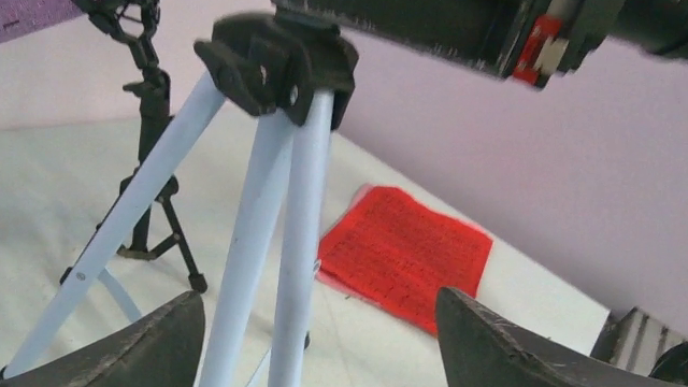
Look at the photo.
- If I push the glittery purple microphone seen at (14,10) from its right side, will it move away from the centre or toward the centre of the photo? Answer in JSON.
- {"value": "away from the centre"}
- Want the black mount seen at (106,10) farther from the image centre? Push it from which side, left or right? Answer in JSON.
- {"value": "right"}
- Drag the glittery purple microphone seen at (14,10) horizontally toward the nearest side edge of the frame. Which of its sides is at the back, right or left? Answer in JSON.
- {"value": "right"}
